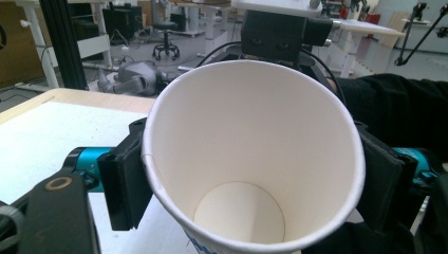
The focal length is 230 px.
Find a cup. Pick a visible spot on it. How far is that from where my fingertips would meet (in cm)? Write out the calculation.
Where the fingertips would meet: at (243, 142), depth ≈ 11.4 cm
Cup: at (248, 139), depth ≈ 13.4 cm
Forward = object depth − fingertip depth = 13.4 − 11.4 = 2.0 cm
Right of the fingertips ≈ 0.5 cm
Down from the fingertips ≈ 0.0 cm
Distance = √(forward² + right² + down²) = √(2.0² + 0.5² + 0.0²) = 2.1 cm
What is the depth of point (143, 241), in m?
0.248
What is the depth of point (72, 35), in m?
1.129
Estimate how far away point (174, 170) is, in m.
0.098
